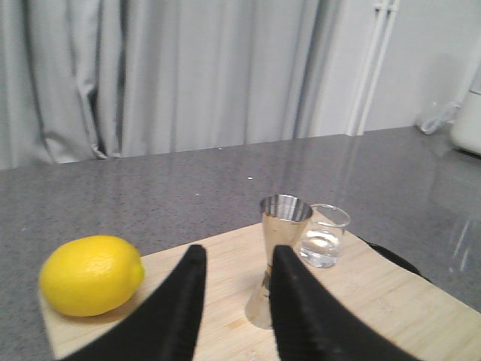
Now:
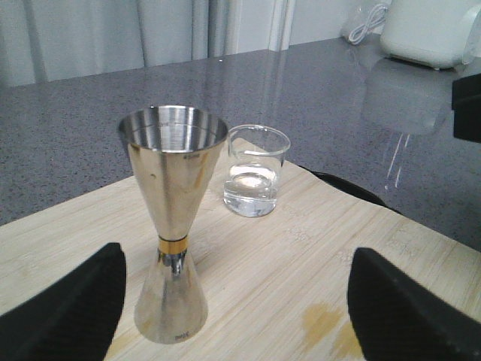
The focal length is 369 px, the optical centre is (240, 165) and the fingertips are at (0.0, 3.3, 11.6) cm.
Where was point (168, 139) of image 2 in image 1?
[280, 212]
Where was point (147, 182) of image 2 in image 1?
[269, 234]
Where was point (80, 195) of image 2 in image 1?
[208, 237]
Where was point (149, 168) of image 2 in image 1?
[273, 226]
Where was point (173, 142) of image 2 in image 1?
[283, 214]
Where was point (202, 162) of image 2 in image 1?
[298, 227]
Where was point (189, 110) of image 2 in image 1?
[294, 199]
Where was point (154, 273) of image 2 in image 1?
[261, 287]
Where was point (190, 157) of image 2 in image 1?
[293, 224]
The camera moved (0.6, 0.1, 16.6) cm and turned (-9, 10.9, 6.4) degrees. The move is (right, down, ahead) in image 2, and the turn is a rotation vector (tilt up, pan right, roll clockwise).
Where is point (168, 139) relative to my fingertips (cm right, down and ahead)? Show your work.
In image 1: (280, 212)
Lens distortion: small
Without the rotation = (280, 212) rotated by (9, -10.9, -6.4) degrees = (211, 153)
Disparity in x = 211 - 168 = 43 px
Pixels from centre = 211 - 240 = -29 px
Depth = (focal length * move right - pixels from centre * move ahead) / disparity = (369 * 0.6 - (-29) * 16.6) / 43 = (221.4 - (-481.4)) / 43 = 702.8 / 43 = 16.3 cm
Right of the camera = (x - centre x) * depth / focal length = (168 - 240) * 16.3 / 369 = -3.2 cm
Down from the camera = (y - centre y) * depth / focal length = (139 - 165) * 16.3 / 369 = -1.1 cm
Offset = (right, down, depth) - fingertips = (-3.2, -1.1, 16.3) - (0.0, 3.3, 11.6) = (-3.2, -4.4, 4.7) cm
Would closing now pinch that exact spot? no
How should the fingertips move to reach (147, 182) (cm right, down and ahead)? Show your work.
In image 1: (269, 234)
Lens distortion: small
Without the rotation = (269, 234) rotated by (9, -10.9, -6.4) degrees = (203, 176)
Disparity in x = 203 - 147 = 56 px
Pixels from centre = 203 - 240 = -37 px
Depth = (focal length * move right - pixels from centre * move ahead) / disparity = (369 * 0.6 - (-37) * 16.6) / 56 = (221.4 - (-614.2)) / 56 = 835.6 / 56 = 14.9 cm
Right of the camera = (x - centre x) * depth / focal length = (147 - 240) * 14.9 / 369 = -3.8 cm
Down from the camera = (y - centre y) * depth / focal length = (182 - 165) * 14.9 / 369 = 0.7 cm
Offset = (right, down, depth) - fingertips = (-3.8, 0.7, 14.9) - (0.0, 3.3, 11.6) = (-3.8, -2.6, 3.3) cm
Would closing now pinch that exact spot? no
